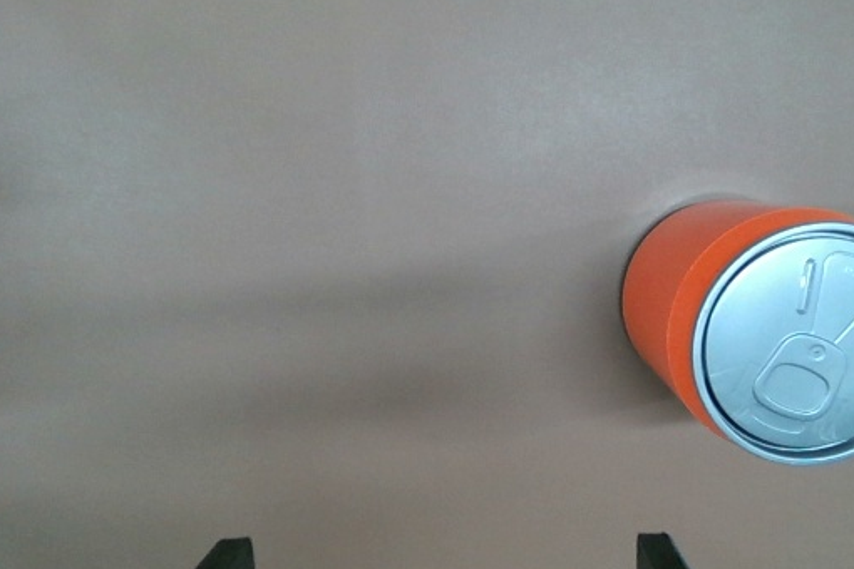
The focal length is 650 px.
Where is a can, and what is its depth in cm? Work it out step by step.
Location: (789, 322)
Edges: (719, 434), (841, 213)
Size in pixels = sqrt((841 - 719)**2 + (434 - 213)**2) = 252 px
Real size ~ 16.6 cm
Distance = focal length * real size / size in pixels = 650 * 16.6 / 252 = 42.8 cm
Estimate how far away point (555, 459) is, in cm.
66.1
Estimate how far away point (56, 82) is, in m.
0.595
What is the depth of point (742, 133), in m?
0.593
